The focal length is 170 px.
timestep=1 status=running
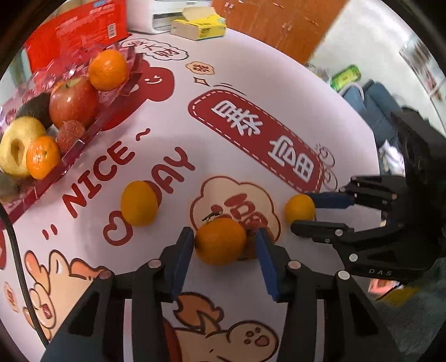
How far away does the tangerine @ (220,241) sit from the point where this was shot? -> Looks like 11.3 centimeters.
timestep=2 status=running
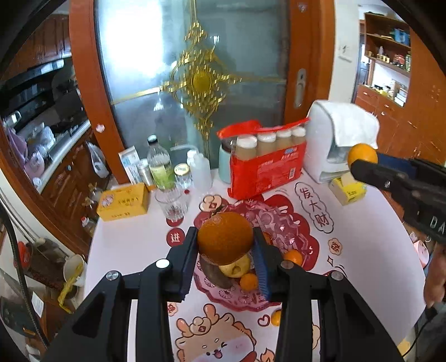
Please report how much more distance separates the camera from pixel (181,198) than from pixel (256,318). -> 23.9 centimeters farther.
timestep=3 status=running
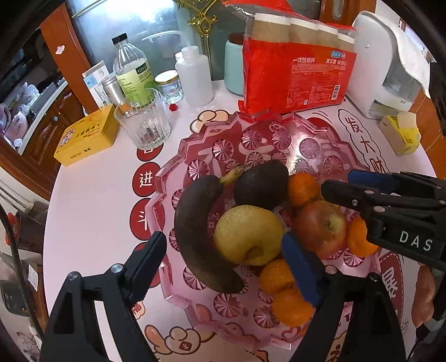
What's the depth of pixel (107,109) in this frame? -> Approximately 29.2 centimeters.
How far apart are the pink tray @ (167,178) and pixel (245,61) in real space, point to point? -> About 21.4 centimeters.
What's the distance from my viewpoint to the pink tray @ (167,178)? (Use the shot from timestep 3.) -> Its depth is about 17.9 centimeters.
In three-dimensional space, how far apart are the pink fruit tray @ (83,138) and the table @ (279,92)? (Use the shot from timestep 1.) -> ~32.3 centimeters
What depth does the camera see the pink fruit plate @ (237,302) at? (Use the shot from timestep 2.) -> Somewhere near 28.0 centimeters.
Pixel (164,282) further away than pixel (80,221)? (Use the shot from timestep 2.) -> no
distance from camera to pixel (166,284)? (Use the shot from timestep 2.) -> Close to 6.7 centimeters.
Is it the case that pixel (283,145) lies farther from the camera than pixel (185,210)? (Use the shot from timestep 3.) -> yes
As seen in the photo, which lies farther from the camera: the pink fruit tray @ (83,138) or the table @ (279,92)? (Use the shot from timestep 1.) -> The table lies farther out.
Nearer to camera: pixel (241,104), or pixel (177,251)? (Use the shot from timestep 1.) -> That's pixel (177,251).
